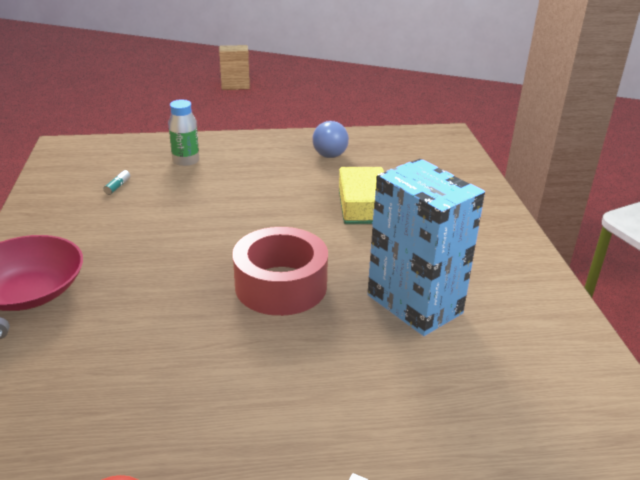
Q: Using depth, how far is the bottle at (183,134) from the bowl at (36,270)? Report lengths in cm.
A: About 31.5 cm.
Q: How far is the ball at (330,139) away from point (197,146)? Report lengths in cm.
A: About 20.5 cm.
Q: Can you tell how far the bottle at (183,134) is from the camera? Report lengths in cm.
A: About 101.4 cm.
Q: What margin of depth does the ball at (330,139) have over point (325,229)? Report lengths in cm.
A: About 13.6 cm.
